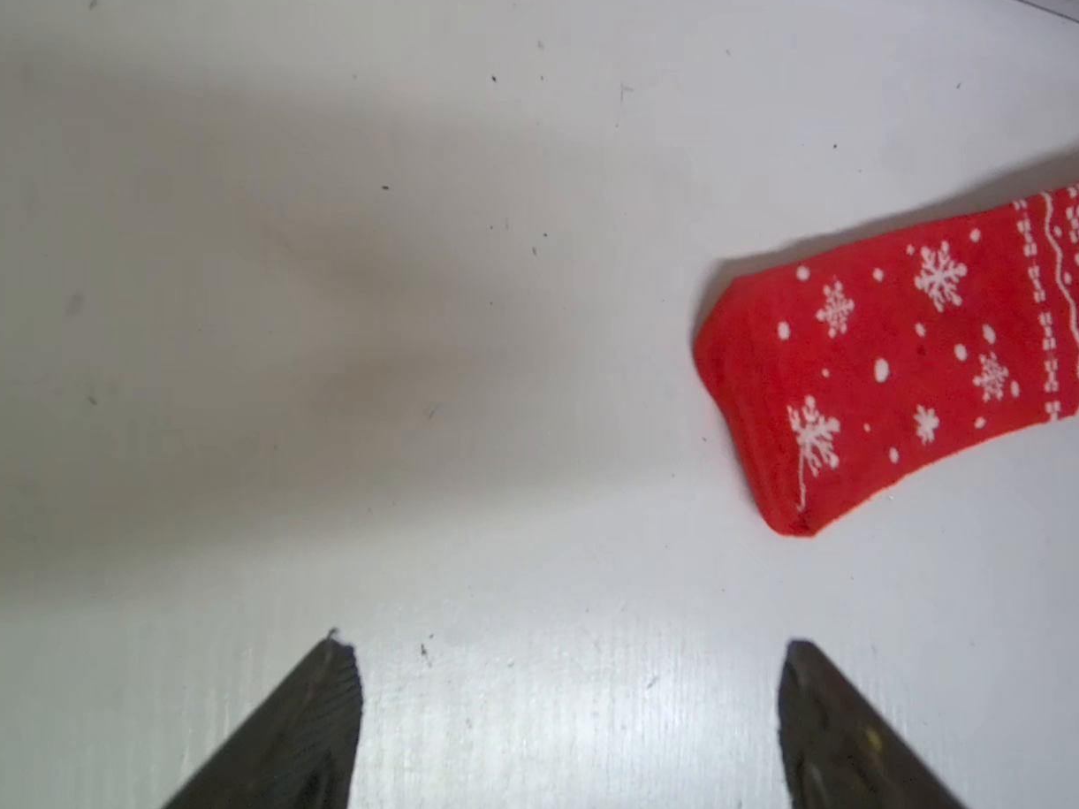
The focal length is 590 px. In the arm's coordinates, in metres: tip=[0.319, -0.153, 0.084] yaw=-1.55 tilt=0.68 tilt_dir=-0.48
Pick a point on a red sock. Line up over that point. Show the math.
Red sock: pixel (951, 331)
Going straight down, the gripper lands at: (474, 563)
Gap right in the image: about 0.163 m
Gap up in the image: about 0.064 m
Image right, in the arm's axes = (cos(yaw), sin(yaw)) = (cos(-1.55), sin(-1.55)) = (0.021, -1.000)
Image up, in the arm's axes = (-sin(yaw), cos(yaw)) = (1.000, 0.021)
Move = gap right * image right + gap up * image up = 0.163 * (0.021, -1.000) + 0.064 * (1.000, 0.021) = (0.067, -0.162) m
Target = tip + move = (0.319, -0.153) + (0.067, -0.162) = (0.386, -0.315) m
Distance to move = sqrt(0.067^2 + (-0.162)^2) = 0.175 m
Lined up before the move (within 0.02 m)? 0.175 >= 0.02, so no
